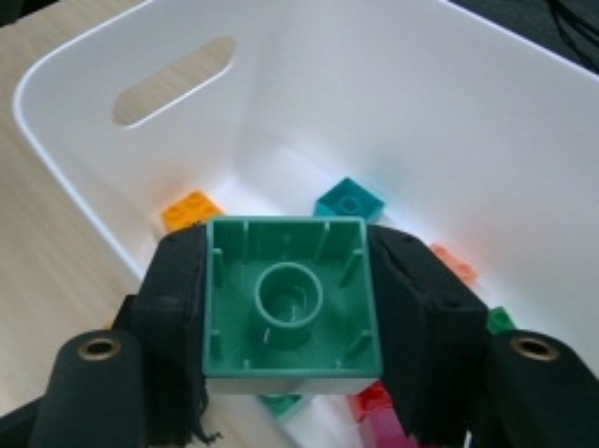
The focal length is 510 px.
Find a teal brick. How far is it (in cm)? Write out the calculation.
Location: (349, 200)
Opposite edges: (322, 196), (385, 202)
Span in pixels = √((385 − 322)² + (202 − 196)²) = 63 px
True span ≈ 3.9 cm
Depth = focal length × true span / span in pixels = 510 × 3.9 / 63 = 31.6 cm
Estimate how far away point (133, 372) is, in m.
0.064
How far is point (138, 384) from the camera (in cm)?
6.2
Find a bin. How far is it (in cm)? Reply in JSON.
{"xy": [98, 59], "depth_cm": 23.5}
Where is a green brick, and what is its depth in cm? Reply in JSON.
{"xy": [291, 298], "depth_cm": 9.9}
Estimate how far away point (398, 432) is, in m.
0.235
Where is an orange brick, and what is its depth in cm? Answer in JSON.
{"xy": [191, 207], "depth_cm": 32.4}
